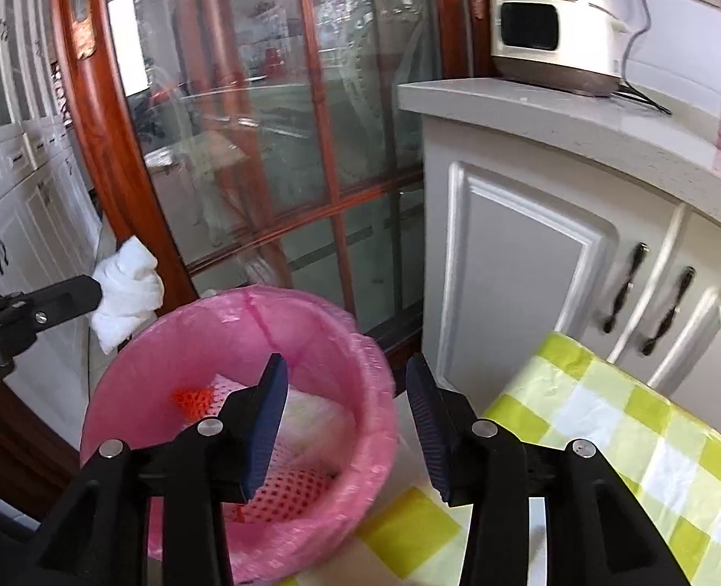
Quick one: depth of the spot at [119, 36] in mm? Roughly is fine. about 259 millimetres
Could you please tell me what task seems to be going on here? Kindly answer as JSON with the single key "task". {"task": "throwing a crumpled white tissue or cloth into a lined bin"}
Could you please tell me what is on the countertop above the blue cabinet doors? A whitish appliance; the doors are light grey or white.
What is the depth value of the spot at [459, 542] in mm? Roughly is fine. about 183 millimetres
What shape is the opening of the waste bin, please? Round.
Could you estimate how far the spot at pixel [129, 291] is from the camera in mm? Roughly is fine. about 146 millimetres
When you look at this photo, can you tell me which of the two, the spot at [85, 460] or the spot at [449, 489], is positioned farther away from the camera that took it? the spot at [85, 460]
